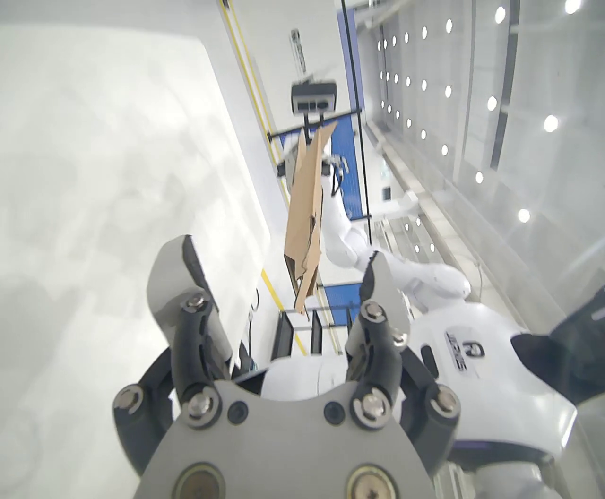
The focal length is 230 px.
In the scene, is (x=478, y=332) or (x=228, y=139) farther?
(x=228, y=139)

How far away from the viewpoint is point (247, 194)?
698mm

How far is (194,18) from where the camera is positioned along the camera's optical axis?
5.246 feet

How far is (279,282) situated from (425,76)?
6.182 m

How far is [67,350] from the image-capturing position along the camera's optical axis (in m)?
0.200

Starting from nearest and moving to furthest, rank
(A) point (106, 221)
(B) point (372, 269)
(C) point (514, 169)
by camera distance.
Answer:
1. (B) point (372, 269)
2. (A) point (106, 221)
3. (C) point (514, 169)

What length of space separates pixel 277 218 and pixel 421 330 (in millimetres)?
2575

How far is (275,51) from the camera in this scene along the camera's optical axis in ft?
7.761

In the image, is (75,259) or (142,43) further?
(142,43)

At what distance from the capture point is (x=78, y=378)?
20.5 cm

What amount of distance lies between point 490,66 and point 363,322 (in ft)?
19.226

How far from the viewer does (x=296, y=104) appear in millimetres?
333

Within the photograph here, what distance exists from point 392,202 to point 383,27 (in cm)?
453.7

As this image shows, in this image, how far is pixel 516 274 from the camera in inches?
152.72

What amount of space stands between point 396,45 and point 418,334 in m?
7.962

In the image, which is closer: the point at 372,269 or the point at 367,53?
the point at 372,269

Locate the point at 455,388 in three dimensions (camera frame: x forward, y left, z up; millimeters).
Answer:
(361, -280, -225)

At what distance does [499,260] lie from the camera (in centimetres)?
420.2

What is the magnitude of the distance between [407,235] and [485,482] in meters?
6.478

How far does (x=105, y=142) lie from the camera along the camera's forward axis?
269 millimetres

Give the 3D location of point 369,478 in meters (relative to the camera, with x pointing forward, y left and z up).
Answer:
(0.046, -0.017, -0.049)

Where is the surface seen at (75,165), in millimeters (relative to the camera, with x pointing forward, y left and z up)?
(232, 233, 96)

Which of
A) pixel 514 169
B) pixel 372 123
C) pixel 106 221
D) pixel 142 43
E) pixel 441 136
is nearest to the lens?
pixel 106 221
